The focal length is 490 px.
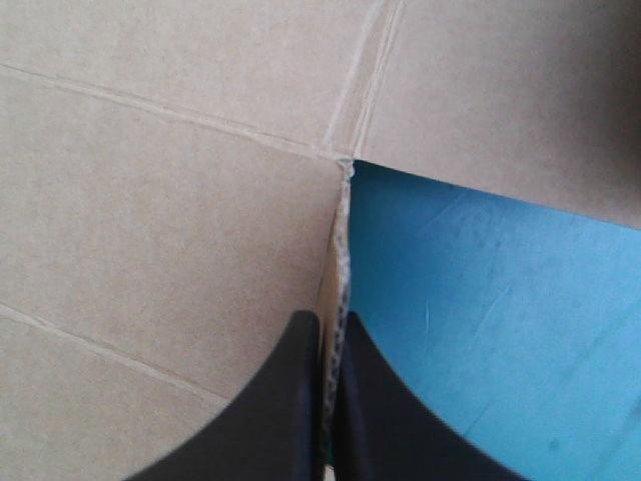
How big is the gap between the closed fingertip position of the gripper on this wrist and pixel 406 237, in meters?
0.107

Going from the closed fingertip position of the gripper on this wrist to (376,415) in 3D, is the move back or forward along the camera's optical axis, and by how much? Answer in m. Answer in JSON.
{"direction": "back", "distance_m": 0.046}

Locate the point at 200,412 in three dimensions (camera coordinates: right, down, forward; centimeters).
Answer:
(-5.6, 9.2, 23.5)

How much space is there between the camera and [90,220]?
0.237 m

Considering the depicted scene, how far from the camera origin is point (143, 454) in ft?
0.792

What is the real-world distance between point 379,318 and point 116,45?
0.174 metres

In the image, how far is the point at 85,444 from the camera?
24.6 centimetres

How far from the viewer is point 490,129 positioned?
21.1 cm

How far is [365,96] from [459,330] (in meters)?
0.111

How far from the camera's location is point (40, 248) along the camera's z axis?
0.795ft

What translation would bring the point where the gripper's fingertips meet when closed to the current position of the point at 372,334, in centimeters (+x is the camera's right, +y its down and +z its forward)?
(2.3, 2.1, 10.3)

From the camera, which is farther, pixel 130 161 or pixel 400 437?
pixel 130 161

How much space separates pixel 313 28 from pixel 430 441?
0.187 m

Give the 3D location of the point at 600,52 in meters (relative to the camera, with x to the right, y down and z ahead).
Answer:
(0.114, -0.066, 0.202)

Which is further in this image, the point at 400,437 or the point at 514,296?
the point at 514,296

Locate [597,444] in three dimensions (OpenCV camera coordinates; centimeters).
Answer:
(11.9, 9.7, 21.4)

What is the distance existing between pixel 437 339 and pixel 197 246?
0.117 meters

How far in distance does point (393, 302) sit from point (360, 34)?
0.388ft

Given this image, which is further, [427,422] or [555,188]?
[555,188]

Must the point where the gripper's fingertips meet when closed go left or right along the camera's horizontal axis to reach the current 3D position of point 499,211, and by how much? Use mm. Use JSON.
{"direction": "right", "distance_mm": 76}

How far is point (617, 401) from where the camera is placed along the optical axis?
0.211m

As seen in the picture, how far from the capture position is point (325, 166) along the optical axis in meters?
0.218

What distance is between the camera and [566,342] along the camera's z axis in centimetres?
21.3

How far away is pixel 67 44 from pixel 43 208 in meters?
0.079

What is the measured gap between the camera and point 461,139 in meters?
0.213
